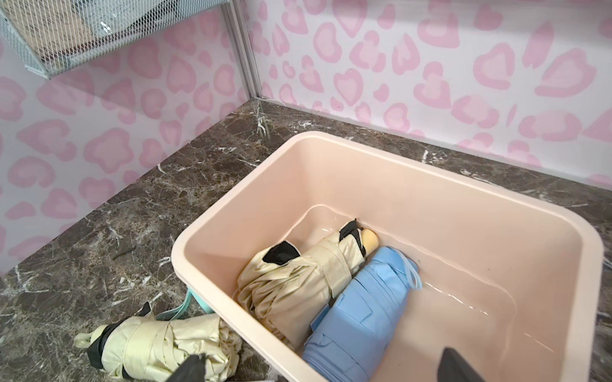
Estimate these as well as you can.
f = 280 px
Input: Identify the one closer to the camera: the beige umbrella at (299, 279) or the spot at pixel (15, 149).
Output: The beige umbrella at (299, 279).
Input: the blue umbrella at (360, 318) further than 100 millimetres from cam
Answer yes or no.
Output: Yes.
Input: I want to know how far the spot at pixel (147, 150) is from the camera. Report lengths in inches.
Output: 24.9 inches.
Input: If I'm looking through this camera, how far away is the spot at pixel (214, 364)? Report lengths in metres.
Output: 0.262 metres.
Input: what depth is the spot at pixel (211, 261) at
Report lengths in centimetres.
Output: 27.4 centimetres.
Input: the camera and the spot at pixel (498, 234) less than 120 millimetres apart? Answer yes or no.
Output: No.
